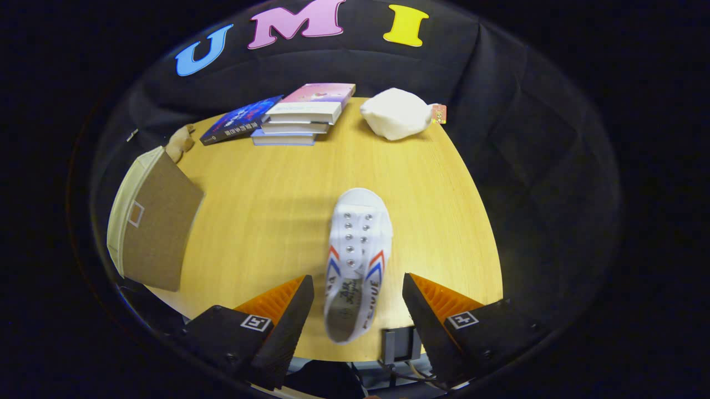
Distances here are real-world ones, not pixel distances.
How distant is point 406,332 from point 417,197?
0.849ft

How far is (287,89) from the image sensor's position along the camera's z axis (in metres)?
0.550

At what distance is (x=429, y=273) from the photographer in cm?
24.2

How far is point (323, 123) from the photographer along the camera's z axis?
34.3 centimetres

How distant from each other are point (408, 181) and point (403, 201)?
0.056m

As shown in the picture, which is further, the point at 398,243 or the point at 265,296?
the point at 398,243

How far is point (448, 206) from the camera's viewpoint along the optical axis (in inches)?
12.12

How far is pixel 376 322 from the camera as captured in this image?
0.660ft

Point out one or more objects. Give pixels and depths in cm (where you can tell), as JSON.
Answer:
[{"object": "storage box", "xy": [152, 222]}, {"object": "white pouch", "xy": [397, 114], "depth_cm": 34.0}, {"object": "desk", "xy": [266, 216], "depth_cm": 28.8}, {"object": "shoe", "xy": [357, 261], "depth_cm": 21.0}]

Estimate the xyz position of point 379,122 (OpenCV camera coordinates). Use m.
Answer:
(0.045, -0.215, 0.365)

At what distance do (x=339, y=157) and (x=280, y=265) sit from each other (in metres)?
0.268

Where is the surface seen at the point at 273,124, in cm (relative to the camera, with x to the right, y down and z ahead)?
(-20.0, -21.7, 34.8)

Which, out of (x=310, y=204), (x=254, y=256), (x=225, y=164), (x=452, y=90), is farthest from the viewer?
(x=452, y=90)

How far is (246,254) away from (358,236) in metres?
0.191

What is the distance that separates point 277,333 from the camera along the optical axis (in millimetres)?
61

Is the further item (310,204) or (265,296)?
(310,204)

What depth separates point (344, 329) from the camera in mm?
157

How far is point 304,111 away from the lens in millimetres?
318
